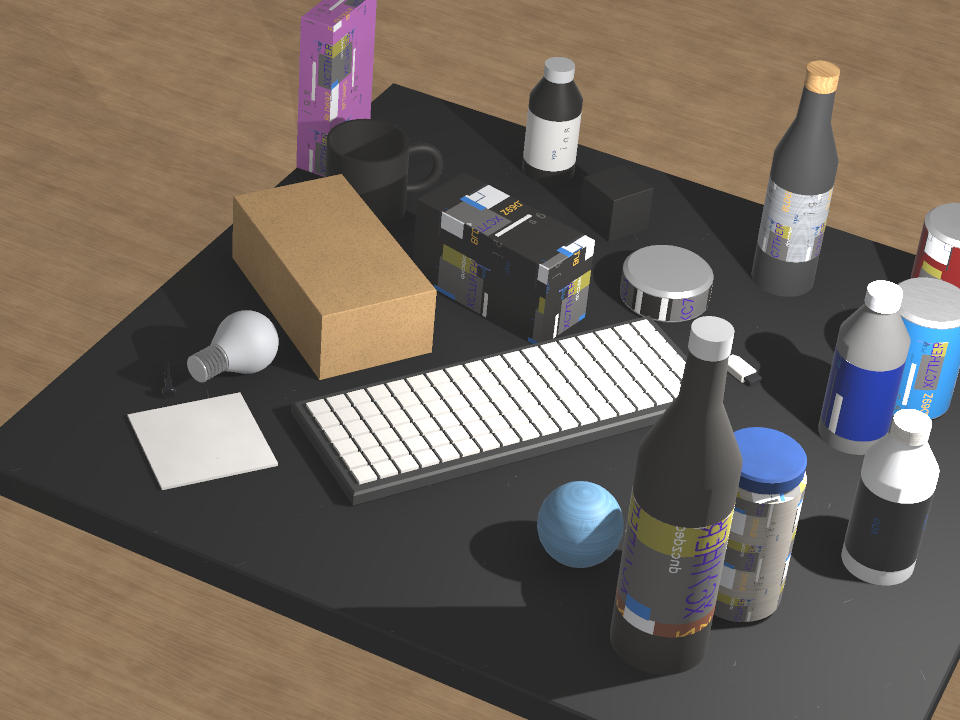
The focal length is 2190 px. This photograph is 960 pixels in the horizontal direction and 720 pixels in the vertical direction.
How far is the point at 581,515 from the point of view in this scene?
1.720 m

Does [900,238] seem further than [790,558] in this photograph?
Yes

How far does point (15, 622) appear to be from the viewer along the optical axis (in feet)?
8.605

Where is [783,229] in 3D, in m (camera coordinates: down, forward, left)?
(-0.122, 2.046, -0.283)

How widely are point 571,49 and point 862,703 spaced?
2321mm

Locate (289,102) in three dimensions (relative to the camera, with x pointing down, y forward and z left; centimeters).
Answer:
(-42.5, 362.4, 31.5)

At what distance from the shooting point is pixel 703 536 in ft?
5.223

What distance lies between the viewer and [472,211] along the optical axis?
2005mm

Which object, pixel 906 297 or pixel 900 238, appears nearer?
pixel 906 297

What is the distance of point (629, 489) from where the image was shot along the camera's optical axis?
6.055 ft

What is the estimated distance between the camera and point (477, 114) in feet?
7.586

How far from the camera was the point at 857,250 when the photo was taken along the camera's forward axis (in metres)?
2.162

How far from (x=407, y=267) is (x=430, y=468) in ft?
0.716

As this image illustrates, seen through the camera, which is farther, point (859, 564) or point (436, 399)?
point (436, 399)

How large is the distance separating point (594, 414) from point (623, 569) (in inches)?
10.82

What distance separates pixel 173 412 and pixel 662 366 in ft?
1.425

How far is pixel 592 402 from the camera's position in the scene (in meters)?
1.908

